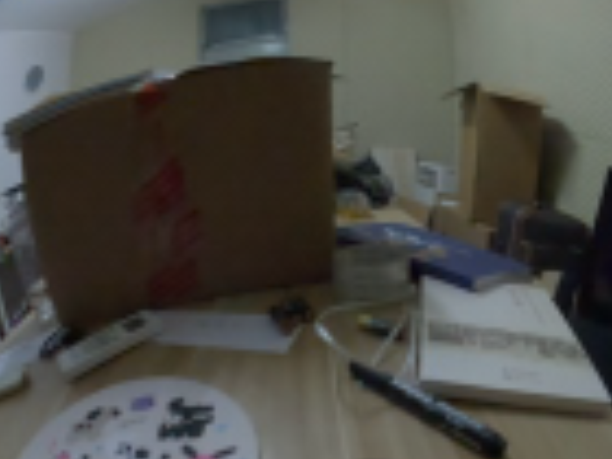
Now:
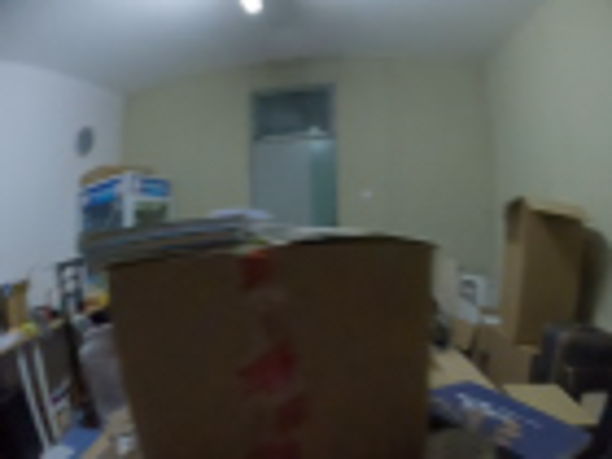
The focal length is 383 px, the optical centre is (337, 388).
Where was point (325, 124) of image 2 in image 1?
[279, 29]
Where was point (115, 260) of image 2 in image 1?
[28, 127]
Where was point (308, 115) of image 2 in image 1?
[260, 22]
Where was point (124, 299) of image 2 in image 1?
[33, 160]
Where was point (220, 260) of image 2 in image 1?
[116, 99]
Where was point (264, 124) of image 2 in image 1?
[214, 34]
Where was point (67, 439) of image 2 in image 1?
hidden
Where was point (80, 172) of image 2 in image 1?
[31, 106]
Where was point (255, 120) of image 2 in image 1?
[205, 31]
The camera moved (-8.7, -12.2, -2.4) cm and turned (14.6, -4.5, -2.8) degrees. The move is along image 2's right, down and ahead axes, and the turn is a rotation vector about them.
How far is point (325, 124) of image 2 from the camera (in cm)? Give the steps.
Match in image 1: (279, 29)
Lens distortion: too large to triangulate
Depth ≈ 313.9 cm
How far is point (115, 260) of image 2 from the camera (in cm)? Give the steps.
Match in image 1: (28, 127)
Lens distortion: too large to triangulate
Depth ≈ 40.2 cm
